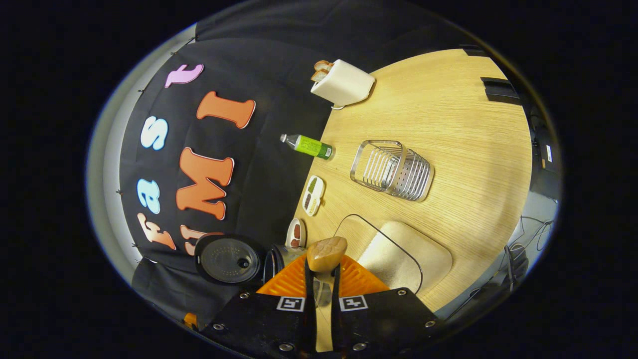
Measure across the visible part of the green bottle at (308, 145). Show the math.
Real size ≈ 19.7 cm
Edges: (280, 136), (332, 154)
Size in the image = √((332 − 280)² + (154 − 136)²) = 55 px
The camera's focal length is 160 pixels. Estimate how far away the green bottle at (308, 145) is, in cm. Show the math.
Distance = focal length × real size / size in the image = 160 × 19.7 / 55 = 57.3 cm
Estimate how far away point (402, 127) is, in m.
0.291
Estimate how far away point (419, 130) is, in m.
0.245
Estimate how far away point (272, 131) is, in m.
0.723
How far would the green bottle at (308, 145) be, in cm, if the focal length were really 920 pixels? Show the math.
Distance = focal length × real size / size in the image = 920 × 19.7 / 55 = 329.5 cm
